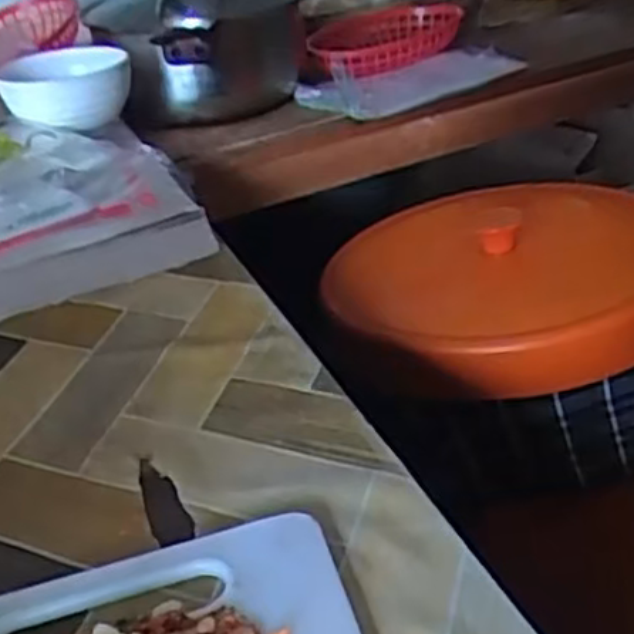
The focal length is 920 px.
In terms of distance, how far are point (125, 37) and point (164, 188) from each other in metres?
0.26

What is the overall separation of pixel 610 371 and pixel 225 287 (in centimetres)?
30.9

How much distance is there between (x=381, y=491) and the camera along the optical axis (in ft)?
1.50

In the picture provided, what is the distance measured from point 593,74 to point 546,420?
53.8cm

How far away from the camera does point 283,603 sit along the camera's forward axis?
0.39 meters

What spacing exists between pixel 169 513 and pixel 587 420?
0.38m

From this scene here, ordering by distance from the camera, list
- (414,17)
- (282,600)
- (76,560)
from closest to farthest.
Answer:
(282,600), (76,560), (414,17)

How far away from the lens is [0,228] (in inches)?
28.25

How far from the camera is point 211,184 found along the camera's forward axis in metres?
0.92

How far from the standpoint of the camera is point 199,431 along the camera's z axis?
1.708 feet

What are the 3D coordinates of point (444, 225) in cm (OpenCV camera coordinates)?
(12.9, -9.2, 92.5)

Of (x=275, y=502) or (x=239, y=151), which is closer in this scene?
(x=275, y=502)

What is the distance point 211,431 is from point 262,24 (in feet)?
1.98

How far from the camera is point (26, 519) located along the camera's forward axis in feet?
1.57

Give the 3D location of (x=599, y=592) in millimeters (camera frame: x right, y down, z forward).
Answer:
(459, 448, 1454)

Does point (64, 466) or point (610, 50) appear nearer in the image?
point (64, 466)

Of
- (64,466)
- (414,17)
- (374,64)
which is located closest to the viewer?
(64,466)

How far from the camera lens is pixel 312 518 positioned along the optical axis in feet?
1.43

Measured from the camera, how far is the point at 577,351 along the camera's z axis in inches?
27.73

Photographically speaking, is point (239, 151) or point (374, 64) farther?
point (374, 64)

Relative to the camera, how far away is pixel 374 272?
0.90 metres

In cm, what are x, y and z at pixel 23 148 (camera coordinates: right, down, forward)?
(-26.3, -15.1, 84.5)

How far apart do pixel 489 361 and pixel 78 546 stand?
0.36 meters
